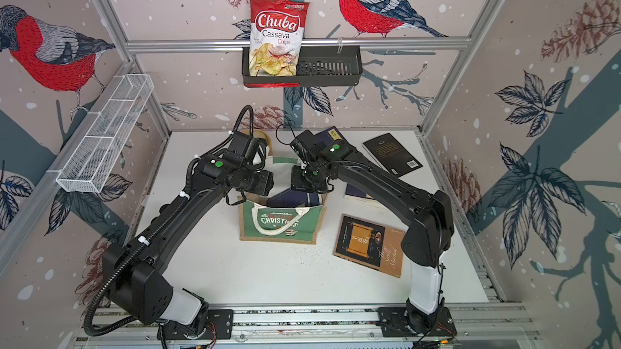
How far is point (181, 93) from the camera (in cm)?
113.3
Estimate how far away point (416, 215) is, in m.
0.480
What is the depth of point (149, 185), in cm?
110.8
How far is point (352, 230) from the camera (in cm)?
90.8
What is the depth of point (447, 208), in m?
0.506
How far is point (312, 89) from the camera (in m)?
1.138
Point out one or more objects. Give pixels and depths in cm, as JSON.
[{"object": "black paperback book", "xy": [386, 146], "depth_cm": 115.0}, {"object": "brown and black cover book", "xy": [368, 243], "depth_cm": 87.8}]
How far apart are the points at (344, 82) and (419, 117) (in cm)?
50.4
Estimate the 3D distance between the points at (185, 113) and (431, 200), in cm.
103.5
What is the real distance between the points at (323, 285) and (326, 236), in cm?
15.5
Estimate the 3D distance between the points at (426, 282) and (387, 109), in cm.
80.6
